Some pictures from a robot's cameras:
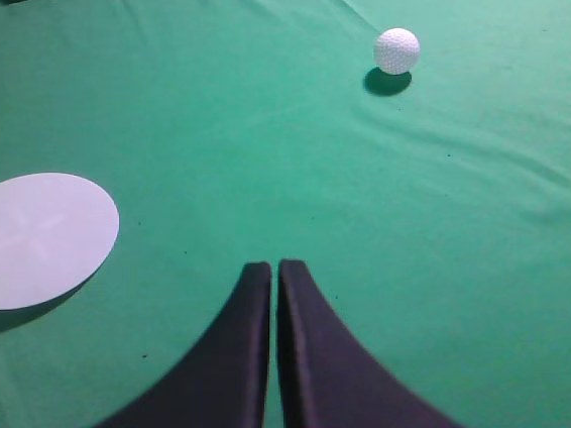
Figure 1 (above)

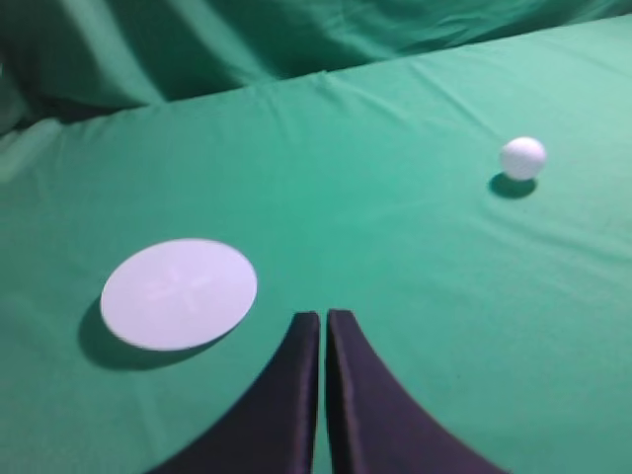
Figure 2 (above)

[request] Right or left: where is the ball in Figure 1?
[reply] Right.
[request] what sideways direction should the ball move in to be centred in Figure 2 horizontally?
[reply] Left.
